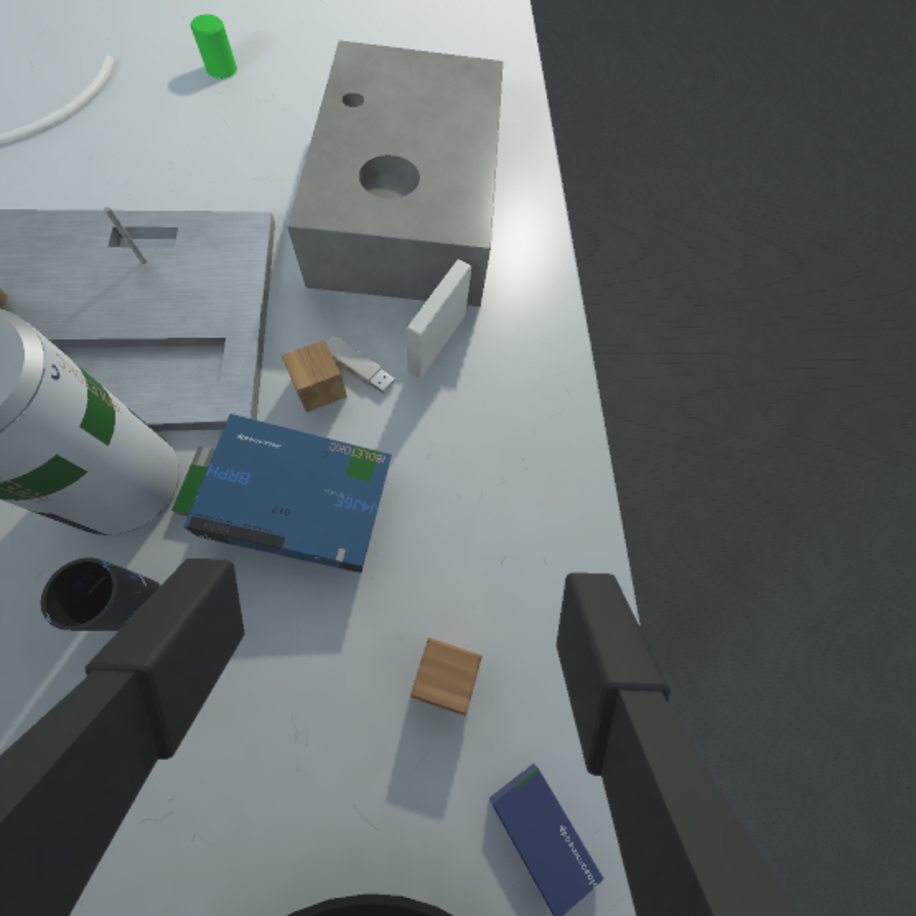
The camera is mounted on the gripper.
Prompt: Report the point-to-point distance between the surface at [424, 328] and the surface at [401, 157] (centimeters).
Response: 13.6

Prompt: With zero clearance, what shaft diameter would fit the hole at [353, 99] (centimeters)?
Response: 1.6

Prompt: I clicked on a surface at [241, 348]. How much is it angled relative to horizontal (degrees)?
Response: 0

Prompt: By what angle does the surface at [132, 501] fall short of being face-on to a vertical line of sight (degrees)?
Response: 90

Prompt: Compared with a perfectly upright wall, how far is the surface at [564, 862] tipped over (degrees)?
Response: 90

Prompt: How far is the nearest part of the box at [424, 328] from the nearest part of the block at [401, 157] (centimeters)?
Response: 0.5

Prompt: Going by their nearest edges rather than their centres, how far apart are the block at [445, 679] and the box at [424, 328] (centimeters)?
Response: 16.5

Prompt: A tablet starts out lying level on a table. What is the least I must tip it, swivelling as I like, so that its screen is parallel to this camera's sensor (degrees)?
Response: 23

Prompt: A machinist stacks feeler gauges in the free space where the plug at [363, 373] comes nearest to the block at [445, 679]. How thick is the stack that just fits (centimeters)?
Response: 15.5

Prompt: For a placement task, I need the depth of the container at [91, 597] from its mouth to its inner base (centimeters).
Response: 4.6

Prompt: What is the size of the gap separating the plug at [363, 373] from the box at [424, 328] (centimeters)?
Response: 1.2

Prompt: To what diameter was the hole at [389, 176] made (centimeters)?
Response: 4.0

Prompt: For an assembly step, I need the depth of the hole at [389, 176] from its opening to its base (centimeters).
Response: 1.4

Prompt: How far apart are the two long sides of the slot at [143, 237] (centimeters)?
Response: 1.9

